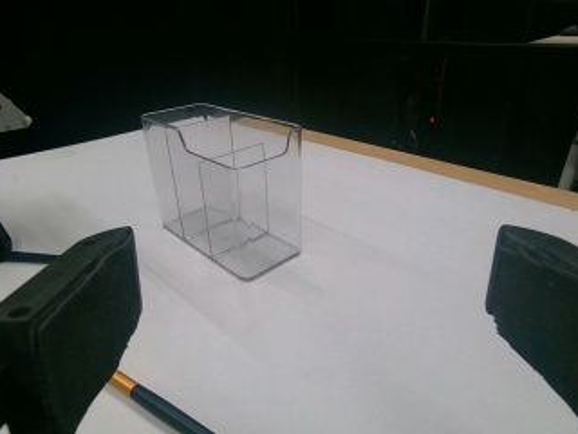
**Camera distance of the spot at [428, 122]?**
About 2.081 meters

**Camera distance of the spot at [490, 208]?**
About 0.379 meters

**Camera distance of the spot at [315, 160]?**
About 0.511 meters

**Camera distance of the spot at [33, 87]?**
About 0.872 meters

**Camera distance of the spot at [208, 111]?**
About 0.340 meters

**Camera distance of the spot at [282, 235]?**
About 0.292 meters

